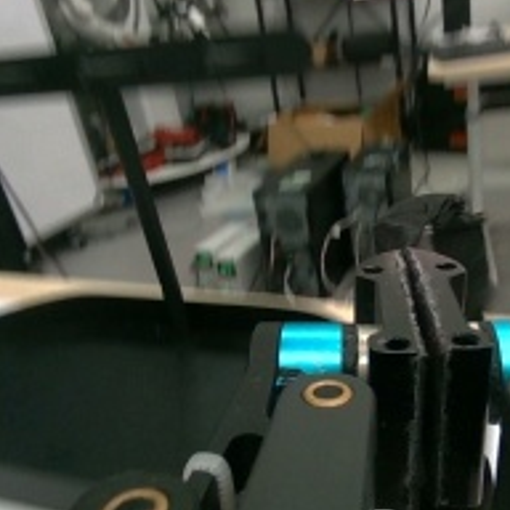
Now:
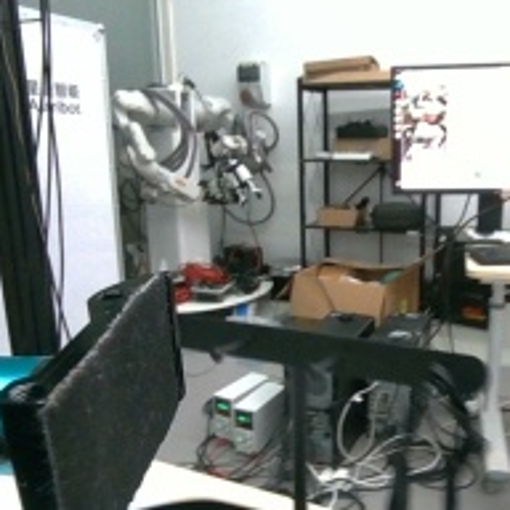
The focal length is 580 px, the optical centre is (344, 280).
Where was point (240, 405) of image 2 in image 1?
[221, 255]
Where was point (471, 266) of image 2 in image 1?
[435, 68]
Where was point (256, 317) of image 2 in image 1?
[236, 174]
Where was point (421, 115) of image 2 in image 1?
out of view
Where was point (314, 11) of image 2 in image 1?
out of view
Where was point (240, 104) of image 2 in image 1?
out of view
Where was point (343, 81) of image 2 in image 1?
out of view
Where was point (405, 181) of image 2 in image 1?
out of view
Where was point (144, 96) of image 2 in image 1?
out of view
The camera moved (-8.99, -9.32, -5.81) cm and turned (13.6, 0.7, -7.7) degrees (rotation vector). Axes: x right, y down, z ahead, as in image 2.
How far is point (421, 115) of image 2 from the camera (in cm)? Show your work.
Same point in image 1: out of view, so can't triangulate
Depth by eye ≈ 166.1 cm
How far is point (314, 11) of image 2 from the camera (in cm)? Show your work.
Same point in image 1: out of view, so can't triangulate
Depth by eye ≈ 317.3 cm
